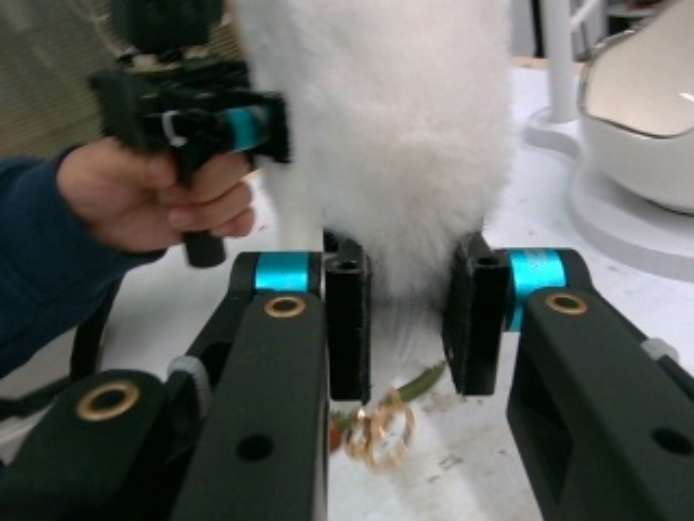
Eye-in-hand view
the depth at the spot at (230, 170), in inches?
9.6 inches
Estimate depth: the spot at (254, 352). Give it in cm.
6.6 centimetres
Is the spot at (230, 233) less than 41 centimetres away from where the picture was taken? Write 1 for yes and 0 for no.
1
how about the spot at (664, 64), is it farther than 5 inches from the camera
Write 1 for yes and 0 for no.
1
